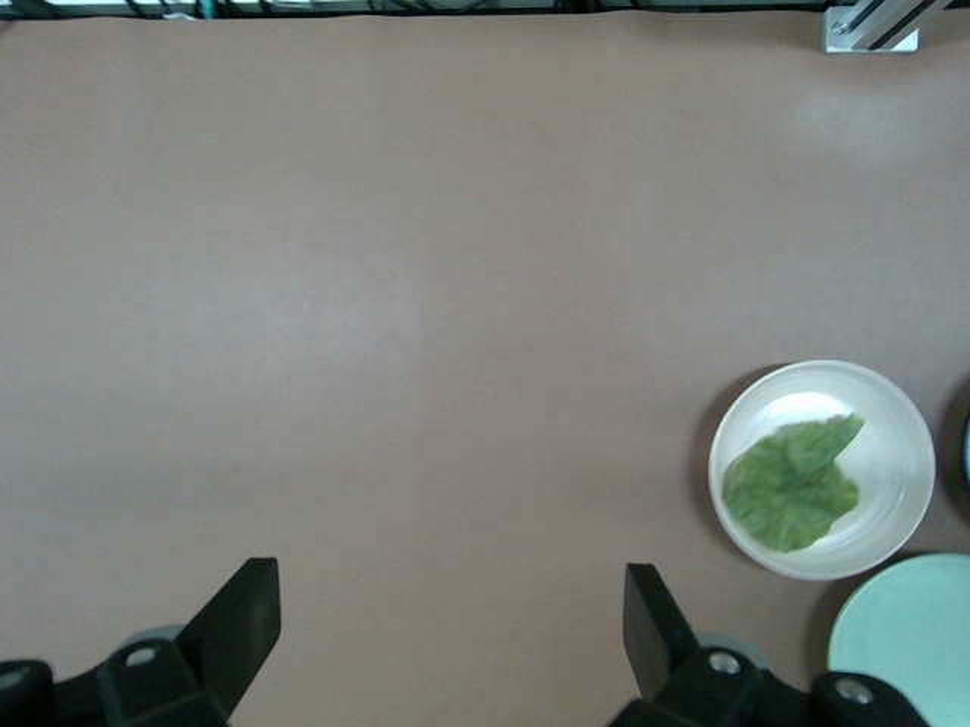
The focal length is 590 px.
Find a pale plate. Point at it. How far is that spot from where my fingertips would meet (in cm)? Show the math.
Where the fingertips would meet: pixel (452, 592), depth: about 16.4 cm
Pale plate: pixel (890, 462), depth: about 53.8 cm
Forward = object depth - fingertip depth = 53.8 - 16.4 = 37.4 cm
Right of the fingertips: about 38.0 cm
Down from the fingertips: about 2.3 cm
Straight-line distance = sqrt(forward^2 + right^2 + down^2) = sqrt(37.4^2 + 38.0^2 + 2.3^2) = 53.4 cm
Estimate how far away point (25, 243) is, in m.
0.58
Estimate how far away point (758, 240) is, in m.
0.55
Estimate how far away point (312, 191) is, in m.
0.57
